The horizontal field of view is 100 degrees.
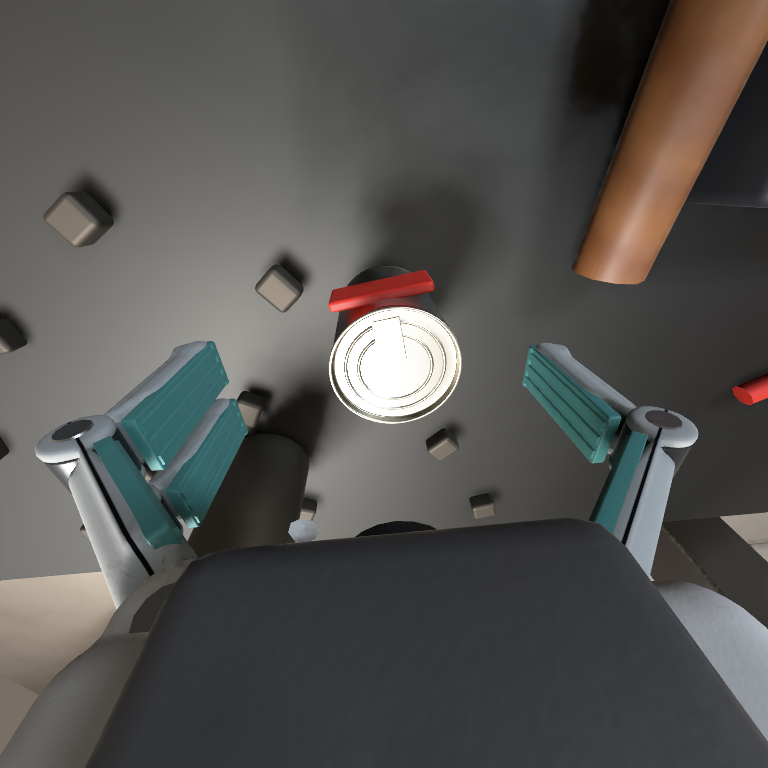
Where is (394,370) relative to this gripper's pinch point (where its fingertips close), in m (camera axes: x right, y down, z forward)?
(0.007, -0.004, 0.043)

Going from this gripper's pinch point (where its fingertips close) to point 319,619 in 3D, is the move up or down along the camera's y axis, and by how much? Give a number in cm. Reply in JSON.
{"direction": "down", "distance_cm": 1.6}

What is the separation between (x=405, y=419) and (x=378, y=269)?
106 mm

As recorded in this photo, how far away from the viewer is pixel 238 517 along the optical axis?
0.737ft

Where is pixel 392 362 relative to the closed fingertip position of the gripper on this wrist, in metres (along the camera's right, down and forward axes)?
(0.006, -0.009, 0.040)

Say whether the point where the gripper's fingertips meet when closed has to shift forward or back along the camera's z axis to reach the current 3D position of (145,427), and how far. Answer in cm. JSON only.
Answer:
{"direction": "back", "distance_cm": 5.0}

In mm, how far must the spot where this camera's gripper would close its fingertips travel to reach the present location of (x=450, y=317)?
140

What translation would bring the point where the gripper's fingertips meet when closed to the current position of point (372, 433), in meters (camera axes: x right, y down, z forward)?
(-0.009, 0.051, 0.179)

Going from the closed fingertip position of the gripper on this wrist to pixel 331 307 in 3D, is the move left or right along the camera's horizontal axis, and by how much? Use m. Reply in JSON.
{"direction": "left", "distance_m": 0.026}

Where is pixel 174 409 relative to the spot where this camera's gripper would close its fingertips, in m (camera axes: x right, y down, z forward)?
(-0.060, 0.011, -0.038)

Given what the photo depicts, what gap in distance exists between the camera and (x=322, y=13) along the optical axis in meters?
0.162

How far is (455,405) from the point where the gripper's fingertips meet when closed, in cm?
18.1

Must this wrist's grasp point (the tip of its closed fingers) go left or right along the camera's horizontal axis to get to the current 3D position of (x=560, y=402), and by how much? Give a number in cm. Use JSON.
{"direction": "right", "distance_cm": 6.2}

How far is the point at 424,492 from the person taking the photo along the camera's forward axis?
0.362m

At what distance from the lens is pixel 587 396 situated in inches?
3.82

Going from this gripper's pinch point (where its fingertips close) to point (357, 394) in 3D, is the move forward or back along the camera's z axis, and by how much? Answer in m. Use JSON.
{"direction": "forward", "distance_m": 0.049}

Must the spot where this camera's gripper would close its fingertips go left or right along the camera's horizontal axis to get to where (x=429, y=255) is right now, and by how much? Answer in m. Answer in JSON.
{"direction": "right", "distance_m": 0.034}

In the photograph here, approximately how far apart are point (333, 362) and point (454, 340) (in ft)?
0.210

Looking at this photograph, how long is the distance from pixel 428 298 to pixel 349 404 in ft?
0.257

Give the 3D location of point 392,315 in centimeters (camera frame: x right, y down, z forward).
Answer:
(0.4, -3.4, 15.9)
